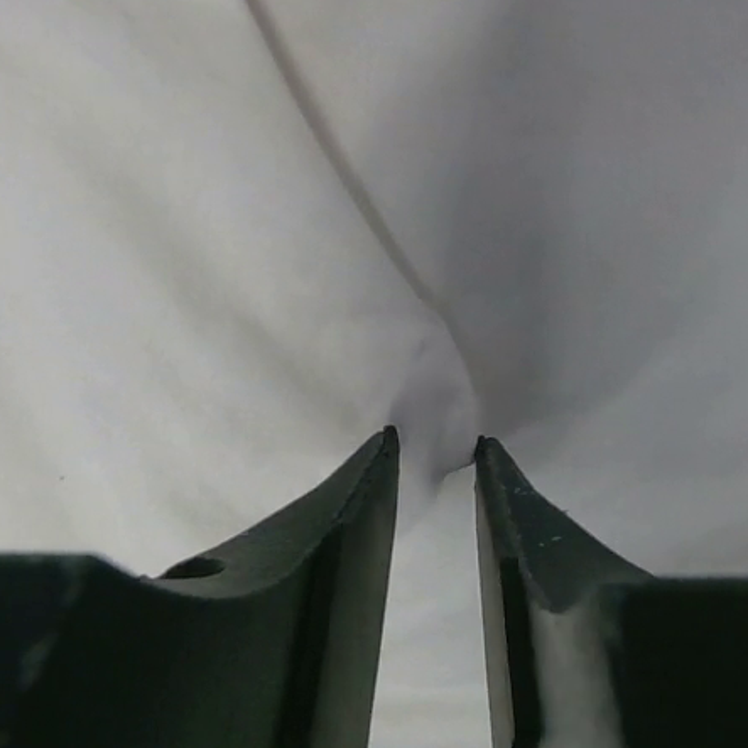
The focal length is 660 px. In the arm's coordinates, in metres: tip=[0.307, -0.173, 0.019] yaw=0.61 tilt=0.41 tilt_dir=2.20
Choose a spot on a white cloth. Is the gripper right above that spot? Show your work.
White cloth: at (654, 223)
Spot straight below the gripper: (438, 423)
Error right in the picture ≈ 0.044 m
Error up in the picture ≈ 0.050 m
Picture right, in the arm's axes = (cos(yaw), sin(yaw)) = (cos(0.61), sin(0.61)) = (0.820, 0.573)
Picture up, in the arm's axes = (-sin(yaw), cos(yaw)) = (-0.573, 0.820)
Move = error right × picture right + error up × picture up = 0.044 × (0.820, 0.573) + 0.050 × (-0.573, 0.820) = (0.007, 0.066) m
Target = tip + move = (0.307, -0.173) + (0.007, 0.066) = (0.314, -0.107) m
Length of the move = √(0.007² + 0.066²) = 0.066 m
Lined up (within 0.02 m)? 0.066 ≥ 0.02, so no
